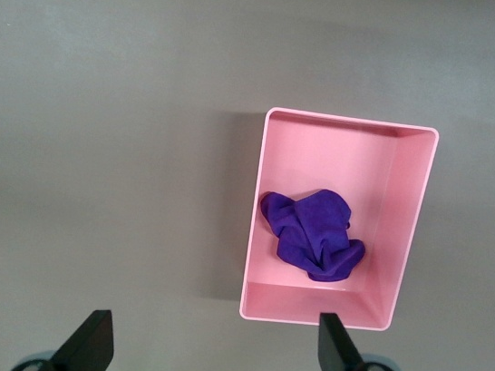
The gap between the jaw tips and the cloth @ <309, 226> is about 0.418 meters.
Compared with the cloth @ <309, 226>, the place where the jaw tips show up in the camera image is lower.
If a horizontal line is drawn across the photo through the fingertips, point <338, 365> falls below it.
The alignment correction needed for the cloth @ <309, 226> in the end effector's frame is 0.122 meters right and 0.042 meters down.
